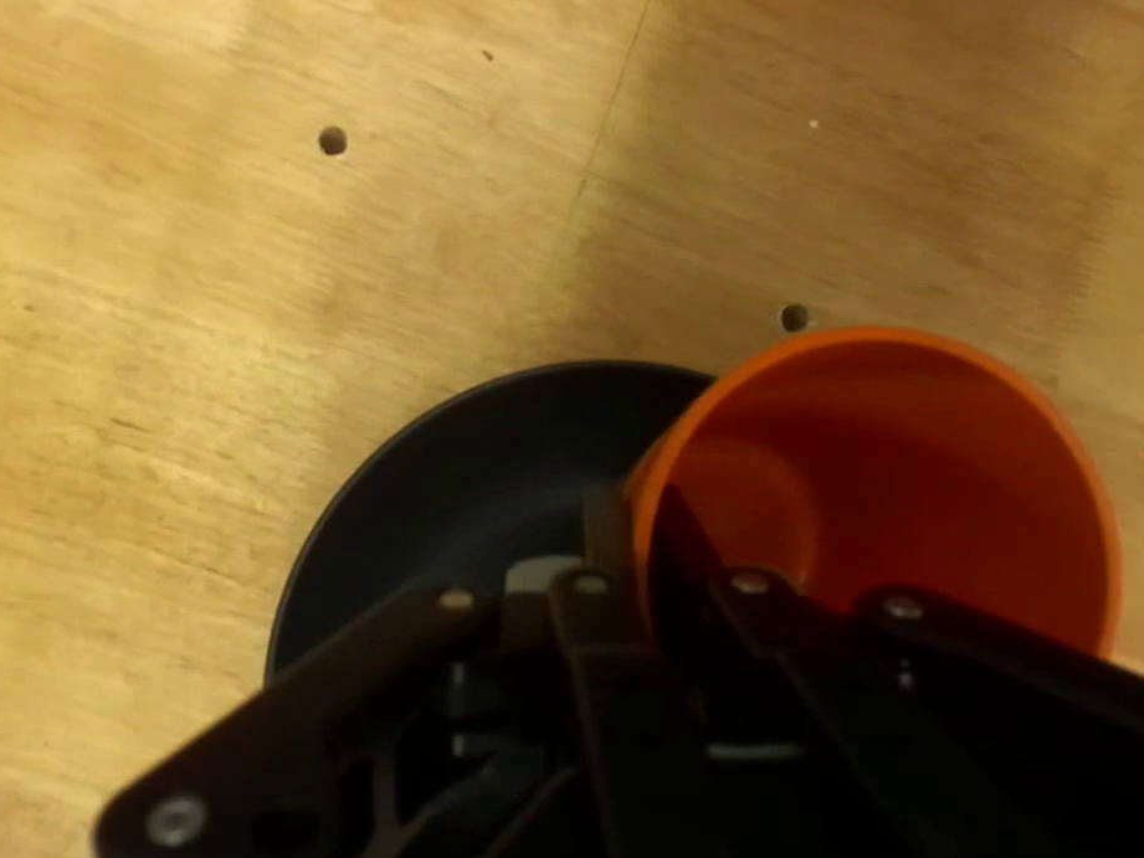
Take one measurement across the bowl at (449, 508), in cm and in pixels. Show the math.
Actual size ≈ 12.2 cm
Opposite edges: (282, 595), (709, 375)
Size in pixels = √((709 − 282)² + (595 − 375)²) = 480 px
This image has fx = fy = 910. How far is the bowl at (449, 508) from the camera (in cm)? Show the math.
Distance = focal length × actual size / size in pixels = 910 × 12.2 / 480 = 23.1 cm
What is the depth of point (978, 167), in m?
0.306
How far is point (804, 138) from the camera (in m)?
0.303
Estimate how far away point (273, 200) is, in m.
0.293
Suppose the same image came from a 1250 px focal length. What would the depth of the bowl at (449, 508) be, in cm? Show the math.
Distance = focal length × actual size / size in pixels = 1250 × 12.2 / 480 = 31.8 cm
